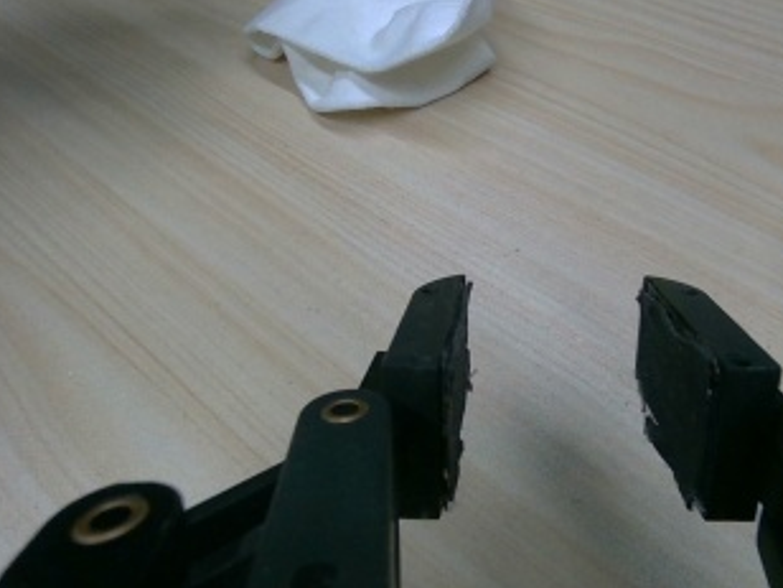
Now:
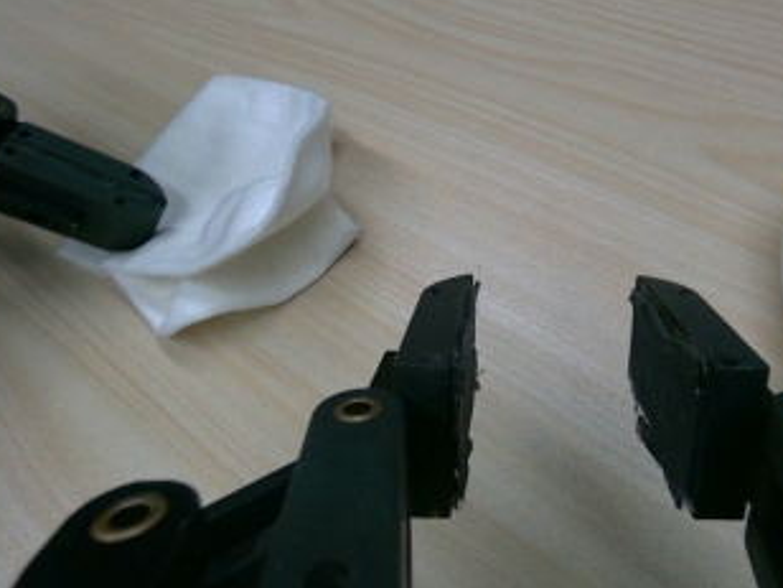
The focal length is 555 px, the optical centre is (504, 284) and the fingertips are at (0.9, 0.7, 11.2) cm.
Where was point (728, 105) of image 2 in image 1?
[774, 98]
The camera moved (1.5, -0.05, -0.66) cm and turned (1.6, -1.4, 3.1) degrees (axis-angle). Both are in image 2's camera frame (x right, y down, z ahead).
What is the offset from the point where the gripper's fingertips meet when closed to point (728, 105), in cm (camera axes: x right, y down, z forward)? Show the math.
In image 1: (774, 98)
Lens distortion: small
Without the rotation = (774, 98) rotated by (-1.6, 1.4, -3.1) degrees = (778, 98)
Shift in x = 778 - 728 = 50 px
Pixels from centre = 778 - 504 = 274 px
Depth = (focal length · move right - pixels from centre · move ahead) / shift = (555 · 1.5 - 274 · (-0.66)) / 50 = (832.5 - (-180.84)) / 50 = 1013.34 / 50 = 20.3 cm
Right of the camera = (x - centre x) · depth / focal length = (728 - 504) · 20.3 / 555 = 8.2 cm
Down from the camera = (y - centre y) · depth / focal length = (105 - 284) · 20.3 / 555 = -6.5 cm
Offset = (right, down, depth) - fingertips = (8.2, -6.5, 20.3) - (0.9, 0.7, 11.2) = (7.3, -7.2, 9.1) cm
Between the fingers? no
